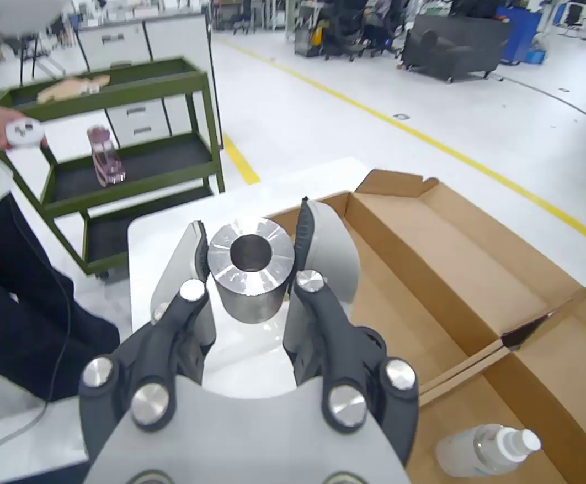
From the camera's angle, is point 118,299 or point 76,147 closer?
point 118,299

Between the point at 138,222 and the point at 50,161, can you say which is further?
the point at 50,161

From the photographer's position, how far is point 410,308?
1.398ft

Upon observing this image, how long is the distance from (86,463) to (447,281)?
71.7 cm

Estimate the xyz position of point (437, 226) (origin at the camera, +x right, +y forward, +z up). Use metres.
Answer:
(0.267, 0.519, 0.028)

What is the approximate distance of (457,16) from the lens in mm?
2662

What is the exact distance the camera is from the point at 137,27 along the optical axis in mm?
1205

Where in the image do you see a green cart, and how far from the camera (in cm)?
[145,162], 101.7 cm

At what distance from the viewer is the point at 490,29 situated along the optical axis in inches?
101.85

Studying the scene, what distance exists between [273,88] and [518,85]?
2.689m

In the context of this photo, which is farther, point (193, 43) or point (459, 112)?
point (459, 112)

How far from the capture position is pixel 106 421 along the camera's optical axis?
0.057 meters

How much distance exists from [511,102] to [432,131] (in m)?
1.192

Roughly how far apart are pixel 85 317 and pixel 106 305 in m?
0.288

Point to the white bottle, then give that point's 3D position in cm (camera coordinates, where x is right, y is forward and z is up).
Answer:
(485, 447), at (16.4, 23.5, -17.5)

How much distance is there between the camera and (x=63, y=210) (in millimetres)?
790

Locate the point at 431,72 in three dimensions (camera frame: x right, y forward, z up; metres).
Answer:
(1.566, 2.942, 1.902)

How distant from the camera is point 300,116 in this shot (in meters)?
2.281

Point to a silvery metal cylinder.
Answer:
(250, 268)

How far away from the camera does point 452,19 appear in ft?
8.377
